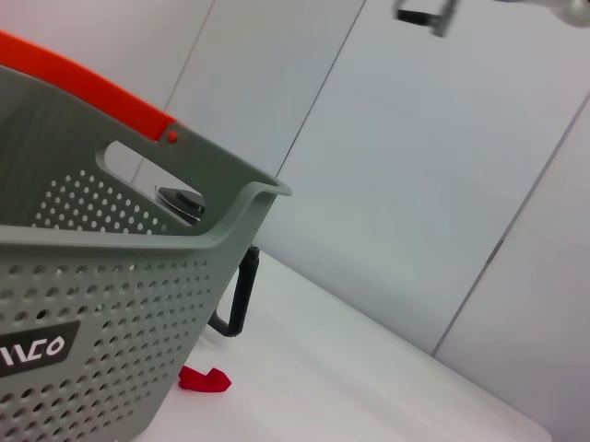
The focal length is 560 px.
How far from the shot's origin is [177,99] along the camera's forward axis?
1.048m

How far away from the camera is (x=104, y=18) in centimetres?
73.5

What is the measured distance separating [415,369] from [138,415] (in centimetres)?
53.2

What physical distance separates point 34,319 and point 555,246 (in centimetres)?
78.4

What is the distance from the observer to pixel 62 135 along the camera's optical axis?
1.494ft

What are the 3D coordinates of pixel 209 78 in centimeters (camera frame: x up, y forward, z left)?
(26.6, 102.4, 14.3)

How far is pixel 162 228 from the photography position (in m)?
0.421

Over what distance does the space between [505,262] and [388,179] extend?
221 mm

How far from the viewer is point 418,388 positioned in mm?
732

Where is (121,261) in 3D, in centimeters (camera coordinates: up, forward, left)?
(-1.6, 24.4, 7.2)

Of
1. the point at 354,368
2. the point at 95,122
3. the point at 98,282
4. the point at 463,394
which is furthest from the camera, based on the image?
the point at 463,394

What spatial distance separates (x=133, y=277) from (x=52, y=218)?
0.774 ft

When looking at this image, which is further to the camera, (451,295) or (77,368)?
(451,295)

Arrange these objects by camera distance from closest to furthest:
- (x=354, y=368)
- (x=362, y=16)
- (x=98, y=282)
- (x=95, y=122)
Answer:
(x=98, y=282) → (x=95, y=122) → (x=354, y=368) → (x=362, y=16)

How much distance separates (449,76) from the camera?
879 millimetres

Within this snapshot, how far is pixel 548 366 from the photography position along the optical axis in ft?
2.744

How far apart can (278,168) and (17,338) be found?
0.786 m

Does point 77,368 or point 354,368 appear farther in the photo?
point 354,368

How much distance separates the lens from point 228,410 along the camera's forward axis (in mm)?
464

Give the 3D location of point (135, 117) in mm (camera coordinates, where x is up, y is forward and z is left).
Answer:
(83, 436, 118)

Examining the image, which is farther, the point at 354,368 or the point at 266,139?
the point at 266,139

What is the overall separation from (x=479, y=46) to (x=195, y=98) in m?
0.494

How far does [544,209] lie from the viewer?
0.838 m
